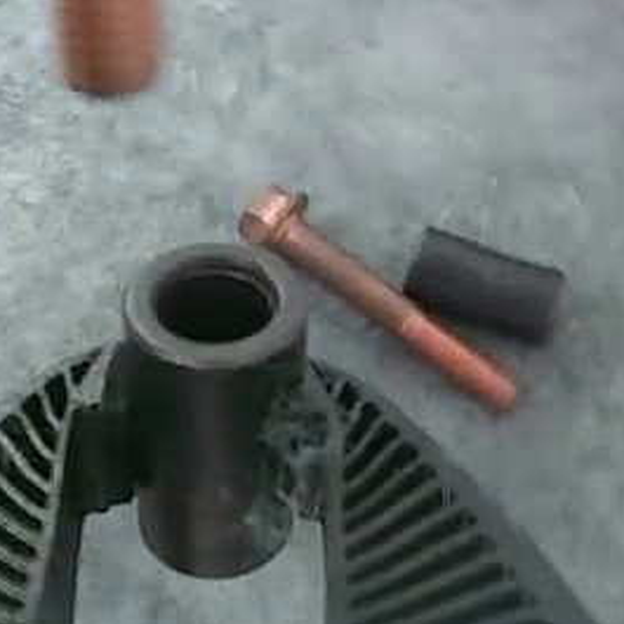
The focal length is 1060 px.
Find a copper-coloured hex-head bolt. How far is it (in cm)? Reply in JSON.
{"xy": [276, 222], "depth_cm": 24.9}
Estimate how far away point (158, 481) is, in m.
0.122
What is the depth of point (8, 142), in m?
0.277
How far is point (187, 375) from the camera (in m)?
0.111
